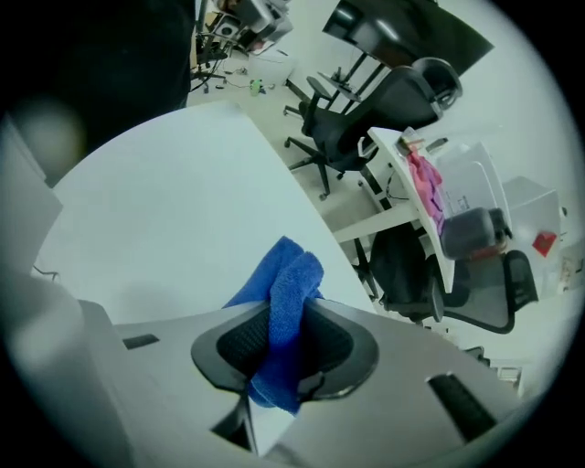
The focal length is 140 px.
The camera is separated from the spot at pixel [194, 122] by 5.4 in.
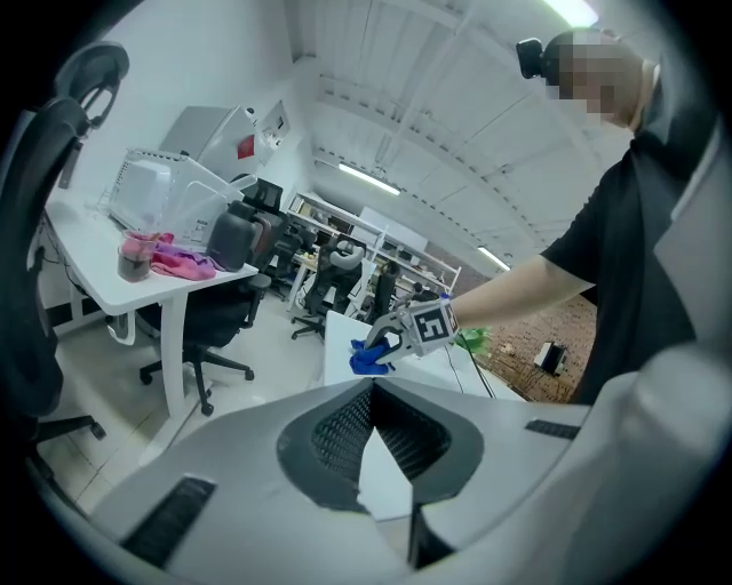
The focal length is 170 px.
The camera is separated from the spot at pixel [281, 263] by 90.2 in.
